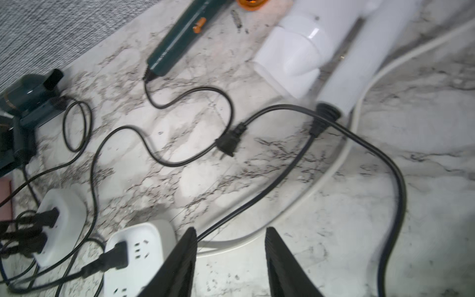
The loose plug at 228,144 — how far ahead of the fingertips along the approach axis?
~119 mm
